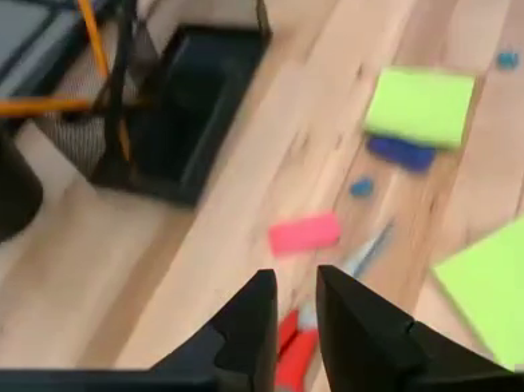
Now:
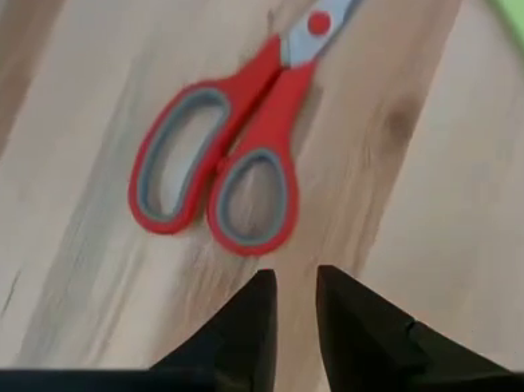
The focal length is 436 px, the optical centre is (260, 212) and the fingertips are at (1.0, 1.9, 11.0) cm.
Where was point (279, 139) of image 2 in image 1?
[294, 383]
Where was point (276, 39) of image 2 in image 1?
[296, 310]
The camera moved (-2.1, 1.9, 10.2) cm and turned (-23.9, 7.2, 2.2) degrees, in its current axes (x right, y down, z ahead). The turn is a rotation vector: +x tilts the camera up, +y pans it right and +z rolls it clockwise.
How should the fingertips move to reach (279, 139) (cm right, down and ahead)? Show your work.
In image 1: (294, 383)
Lens distortion: small
Corrected for the turn = (294, 383) rotated by (23.9, -7.2, -2.2) degrees = (241, 192)
Parallax in y = 192 − 139 = 53 px
Pixels from centre = 192 − 212 = -20 px
Depth = (focal length × move down − pixels from centre × move ahead) ÷ parallax = (436 × 1.9 − (-20) × 10.2) ÷ 53 = (828.4 − (-204)) ÷ 53 = 1032.4 ÷ 53 = 19.5 cm
Right of the camera = (x − centre x) × depth ÷ focal length = (279 − 260) × 19.5 ÷ 436 = 0.8 cm
Down from the camera = (y − centre y) × depth ÷ focal length = (139 − 212) × 19.5 ÷ 436 = -3.3 cm
Offset = (right, down, depth) − fingertips = (0.8, -3.3, 19.5) − (1.0, 1.9, 11.0) = (-0.2, -5.2, 8.5) cm
Between the fingers? no
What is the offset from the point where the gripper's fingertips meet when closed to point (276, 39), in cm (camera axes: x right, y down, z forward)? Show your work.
In image 1: (296, 310)
Lens distortion: small
Corrected for the turn = (296, 310) rotated by (23.9, -7.2, -2.2) degrees = (240, 125)
Parallax in y = 125 − 39 = 86 px
Pixels from centre = 125 − 212 = -87 px
Depth = (focal length × move down − pixels from centre × move ahead) ÷ parallax = (436 × 1.9 − (-87) × 10.2) ÷ 86 = (828.4 − (-887.4)) ÷ 86 = 1715.8 ÷ 86 = 20.0 cm
Right of the camera = (x − centre x) × depth ÷ focal length = (276 − 260) × 20.0 ÷ 436 = 0.7 cm
Down from the camera = (y − centre y) × depth ÷ focal length = (39 − 212) × 20.0 ÷ 436 = -7.9 cm
Offset = (right, down, depth) − fingertips = (0.7, -7.9, 20.0) − (1.0, 1.9, 11.0) = (-0.3, -9.8, 9.0) cm
Between the fingers? no
